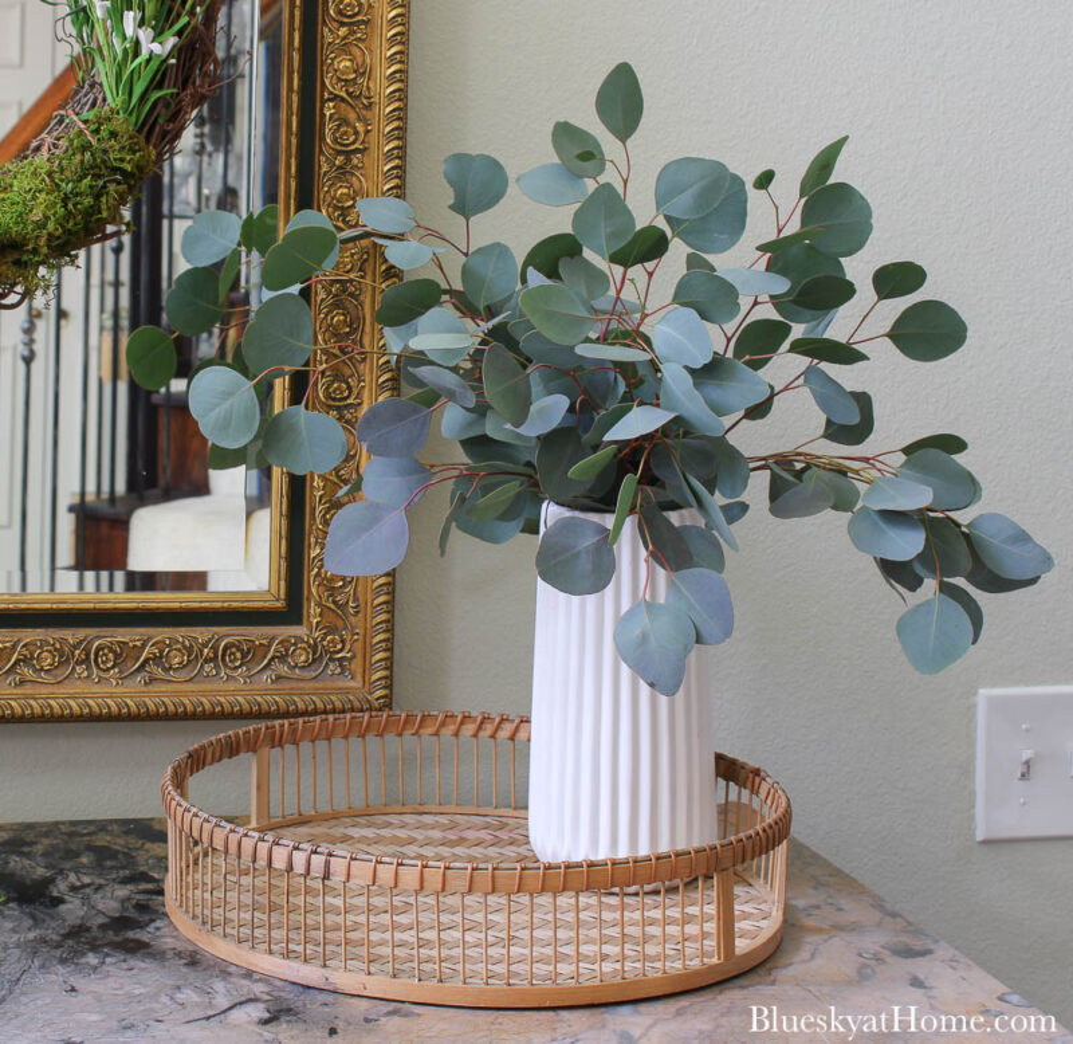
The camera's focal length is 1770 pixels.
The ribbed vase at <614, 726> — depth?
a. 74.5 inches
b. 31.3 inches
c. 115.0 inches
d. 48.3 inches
d
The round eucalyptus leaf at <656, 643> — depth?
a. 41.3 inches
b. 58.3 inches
a
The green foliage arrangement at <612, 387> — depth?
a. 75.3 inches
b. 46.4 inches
b
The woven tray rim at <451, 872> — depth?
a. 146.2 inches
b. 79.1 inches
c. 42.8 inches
c
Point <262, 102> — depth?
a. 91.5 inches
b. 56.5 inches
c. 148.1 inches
b
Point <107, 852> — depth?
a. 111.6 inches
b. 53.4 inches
b
